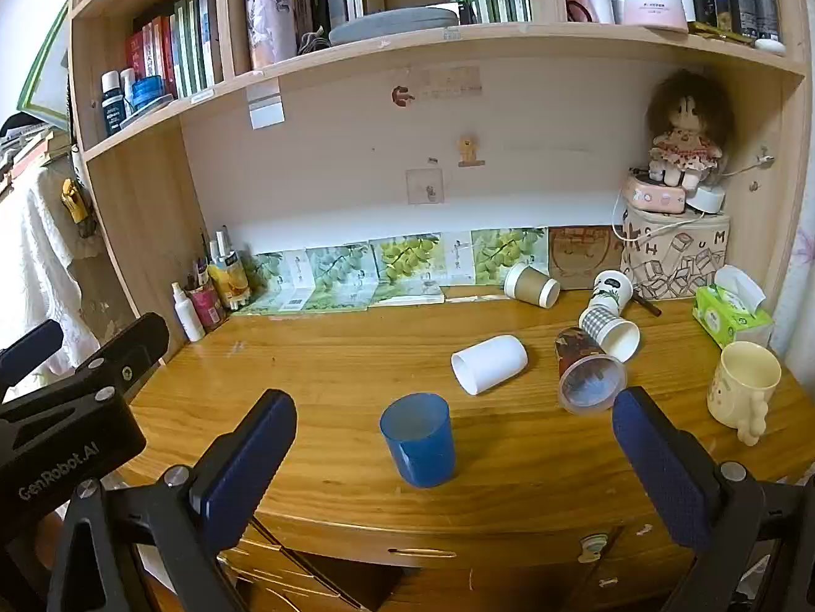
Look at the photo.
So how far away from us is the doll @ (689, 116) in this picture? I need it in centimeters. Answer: 53.5 cm.
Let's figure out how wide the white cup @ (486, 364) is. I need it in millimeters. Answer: Maybe 60 mm.
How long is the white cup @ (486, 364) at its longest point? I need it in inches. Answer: Best guess, 4.0 in.
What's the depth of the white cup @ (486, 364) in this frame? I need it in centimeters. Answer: It's about 49.6 cm away.
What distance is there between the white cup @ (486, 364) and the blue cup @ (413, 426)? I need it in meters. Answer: It's about 0.170 m.
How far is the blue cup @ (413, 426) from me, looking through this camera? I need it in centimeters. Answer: Roughly 35.0 cm from the viewpoint.
